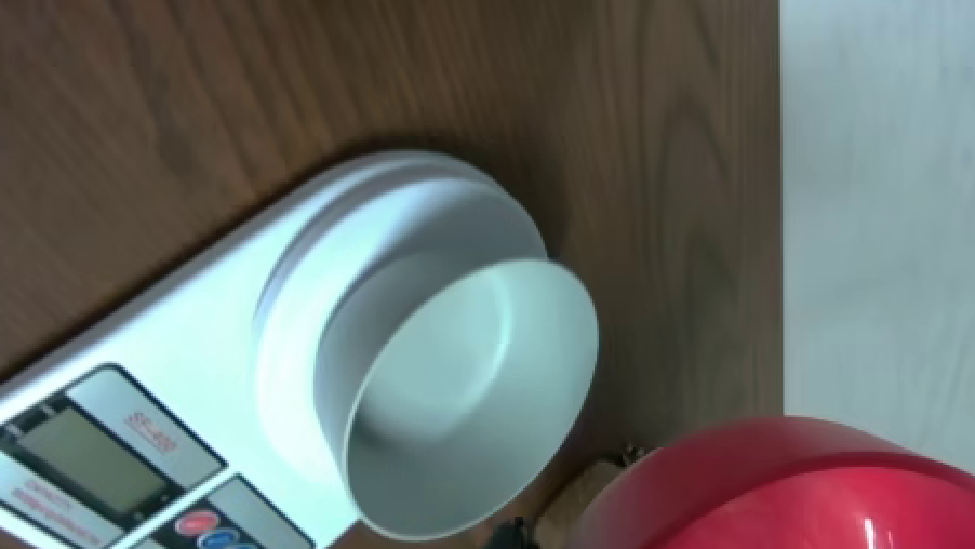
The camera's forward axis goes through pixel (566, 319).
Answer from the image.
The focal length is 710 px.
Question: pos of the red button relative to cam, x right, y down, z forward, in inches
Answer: (-5.8, 3.2, 10.9)

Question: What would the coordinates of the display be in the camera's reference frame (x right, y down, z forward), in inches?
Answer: (-6.5, 1.6, 9.0)

